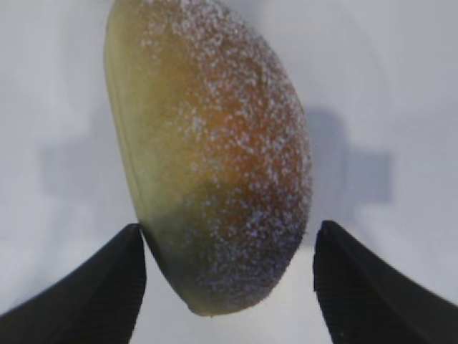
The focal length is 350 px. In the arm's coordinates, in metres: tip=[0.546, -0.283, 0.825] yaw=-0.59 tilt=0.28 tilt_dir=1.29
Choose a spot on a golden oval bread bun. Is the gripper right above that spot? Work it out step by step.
Golden oval bread bun: pixel (210, 121)
Where the gripper would land: (226, 232)
Error right in the picture ≈ -0.002 m
Error up in the picture ≈ 0.039 m
Picture right, in the arm's axes = (cos(yaw), sin(yaw)) = (cos(-0.59), sin(-0.59)) = (0.831, -0.556)
Picture up, in the arm's axes = (-sin(yaw), cos(yaw)) = (0.556, 0.831)
Move = error right · picture right + error up · picture up = -0.002 · (0.831, -0.556) + 0.039 · (0.556, 0.831) = (0.020, 0.034) m
Goal = tip + move = (0.546, -0.283) + (0.020, 0.034) = (0.566, -0.249) m
Length of the move = √(0.020² + 0.034²) = 0.039 m
Lined up (within 0.02 m)? 0.039 ≥ 0.02, so no
